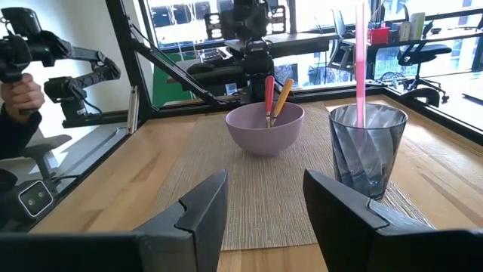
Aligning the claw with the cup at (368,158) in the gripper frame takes 0.141 m to the right and 0.072 m down.
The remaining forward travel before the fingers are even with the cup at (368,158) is 0.172 m.
